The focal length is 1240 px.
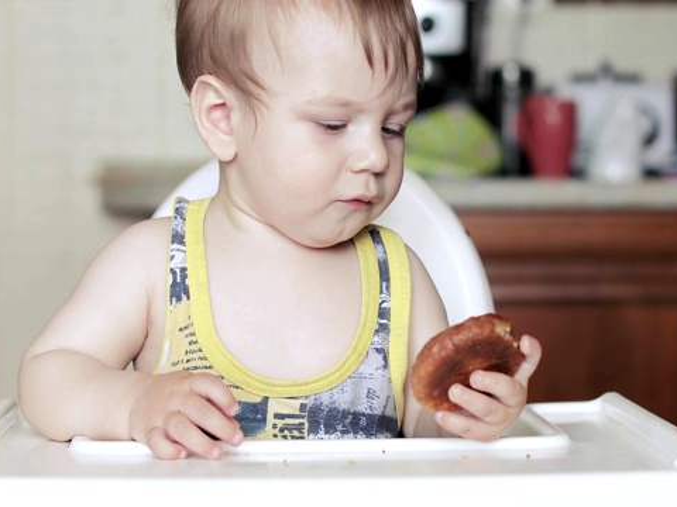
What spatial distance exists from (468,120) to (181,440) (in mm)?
1619

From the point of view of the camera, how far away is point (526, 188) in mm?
2143

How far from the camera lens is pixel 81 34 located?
2.56 metres

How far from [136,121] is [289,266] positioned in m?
1.60

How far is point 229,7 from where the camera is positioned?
3.30 ft

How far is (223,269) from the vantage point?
1.04 metres

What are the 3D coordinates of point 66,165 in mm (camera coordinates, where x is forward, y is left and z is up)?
(2579, 564, 183)

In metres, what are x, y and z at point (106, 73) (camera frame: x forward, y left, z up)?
(2.58, 0.48, 0.37)

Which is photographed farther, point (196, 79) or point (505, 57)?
point (505, 57)

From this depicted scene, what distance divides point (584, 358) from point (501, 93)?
58 centimetres

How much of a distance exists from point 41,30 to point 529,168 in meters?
1.03

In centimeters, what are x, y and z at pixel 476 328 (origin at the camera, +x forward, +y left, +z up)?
(82, -9, -5)

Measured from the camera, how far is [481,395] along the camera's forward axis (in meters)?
0.85

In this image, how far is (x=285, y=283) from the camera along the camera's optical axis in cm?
105

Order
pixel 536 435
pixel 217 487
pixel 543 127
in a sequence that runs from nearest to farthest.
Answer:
pixel 217 487
pixel 536 435
pixel 543 127

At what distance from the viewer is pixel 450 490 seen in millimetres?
715

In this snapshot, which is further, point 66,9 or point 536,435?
point 66,9

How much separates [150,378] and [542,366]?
56.4 inches

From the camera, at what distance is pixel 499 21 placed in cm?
263

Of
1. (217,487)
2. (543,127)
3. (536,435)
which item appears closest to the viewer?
(217,487)

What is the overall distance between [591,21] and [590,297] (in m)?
0.72

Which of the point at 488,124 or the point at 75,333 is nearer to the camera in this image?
the point at 75,333

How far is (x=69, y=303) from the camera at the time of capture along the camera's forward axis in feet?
3.20
